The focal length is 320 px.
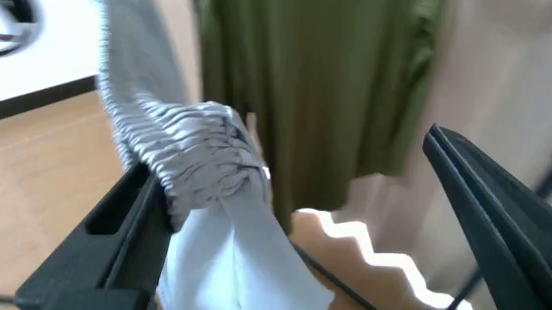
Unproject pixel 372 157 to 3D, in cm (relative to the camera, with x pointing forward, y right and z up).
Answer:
(84.2, 25.9, -0.7)

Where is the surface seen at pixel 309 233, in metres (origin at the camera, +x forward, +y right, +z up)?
(1.034, 0.111, -0.256)

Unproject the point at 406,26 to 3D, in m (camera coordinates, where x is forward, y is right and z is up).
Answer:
(0.626, 0.263, 0.259)

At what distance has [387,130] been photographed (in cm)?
78.6

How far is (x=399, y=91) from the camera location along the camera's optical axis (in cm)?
72.0

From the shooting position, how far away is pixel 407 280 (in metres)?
0.906

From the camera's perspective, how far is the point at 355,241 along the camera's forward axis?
98.8 cm

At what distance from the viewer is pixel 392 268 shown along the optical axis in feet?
3.053

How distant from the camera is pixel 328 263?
0.950 metres

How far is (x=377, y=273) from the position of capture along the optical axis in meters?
0.916

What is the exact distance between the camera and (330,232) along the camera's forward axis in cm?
101.9

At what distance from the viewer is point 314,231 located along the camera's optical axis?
1038 millimetres
